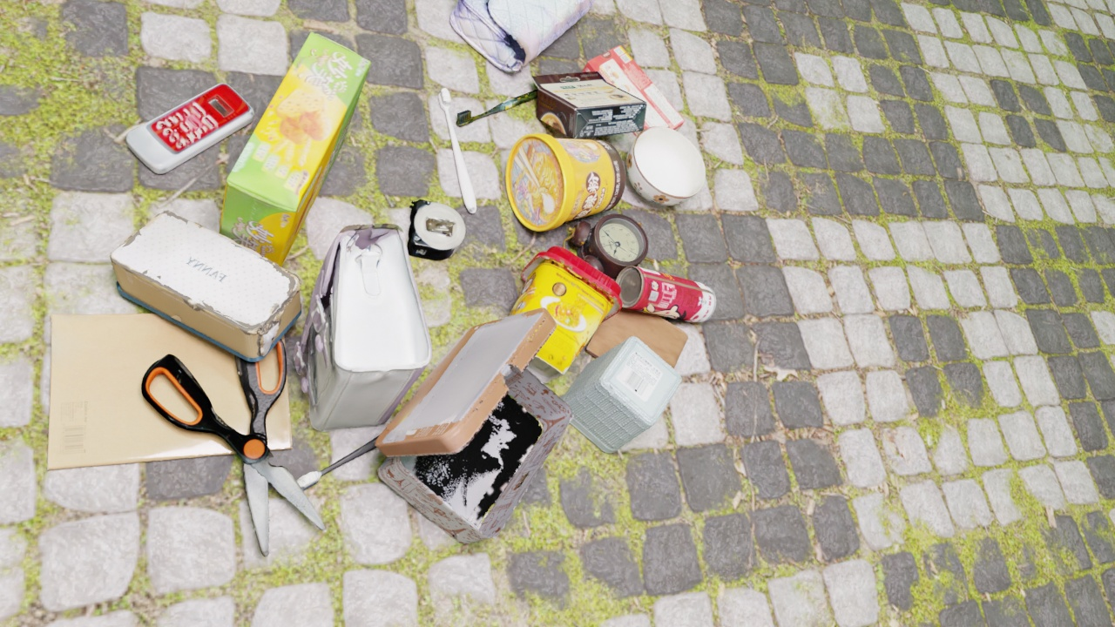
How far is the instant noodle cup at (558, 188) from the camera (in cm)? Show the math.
Endpoints: (504, 181), (626, 181)
True size ~ 15.3 cm
Size in the image = 626 - 504 = 122 px
Focal length ~ 800 px
Distance = focal length * true size / size in the image = 800 * 15.3 / 122 = 100.3 cm
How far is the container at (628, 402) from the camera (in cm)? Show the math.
Endpoints: (656, 353), (585, 436)
True size ~ 12.5 cm
Size in the image = sqrt((656 - 585)**2 + (436 - 353)**2) = 109 px
Distance = focal length * true size / size in the image = 800 * 12.5 / 109 = 91.7 cm
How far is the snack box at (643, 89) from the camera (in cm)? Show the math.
Endpoints: (599, 54), (676, 129)
True size ~ 15.6 cm
Size in the image = sqrt((676 - 599)**2 + (129 - 54)**2) = 107 px
Distance = focal length * true size / size in the image = 800 * 15.6 / 107 = 116.6 cm
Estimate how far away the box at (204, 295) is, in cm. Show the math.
Endpoints: (126, 240), (291, 326)
True size ~ 18.4 cm
Size in the image = sqrt((291 - 126)**2 + (326 - 240)**2) = 186 px
Distance = focal length * true size / size in the image = 800 * 18.4 / 186 = 79.1 cm
